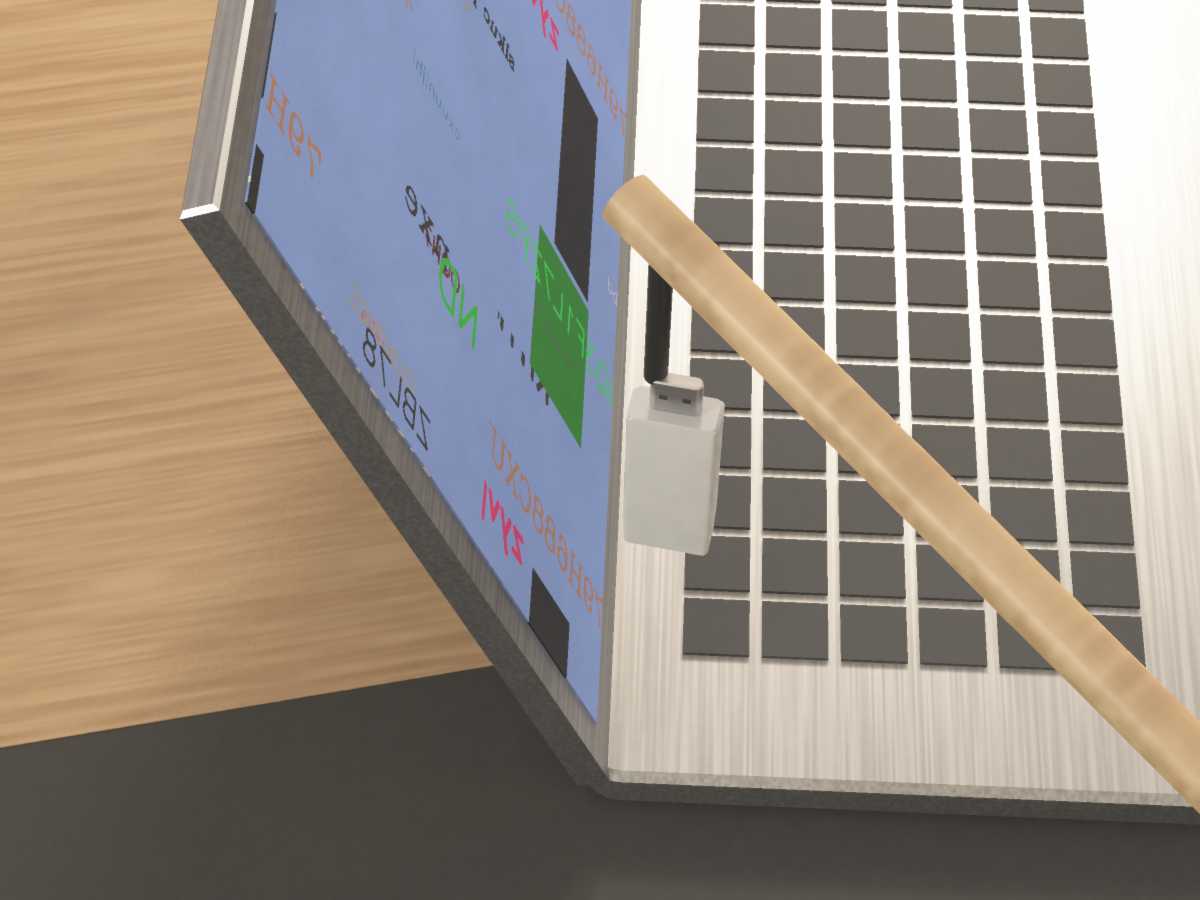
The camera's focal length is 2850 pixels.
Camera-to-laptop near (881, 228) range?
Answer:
76.9 cm.
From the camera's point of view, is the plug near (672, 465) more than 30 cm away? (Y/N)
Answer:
Y.
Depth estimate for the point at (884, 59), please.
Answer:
80.9 cm.
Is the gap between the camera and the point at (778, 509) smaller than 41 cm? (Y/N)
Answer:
N.
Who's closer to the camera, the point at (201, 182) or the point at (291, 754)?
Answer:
The point at (201, 182).
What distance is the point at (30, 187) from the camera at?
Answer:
79.1 cm.
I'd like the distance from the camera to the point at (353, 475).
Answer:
73.1 cm.
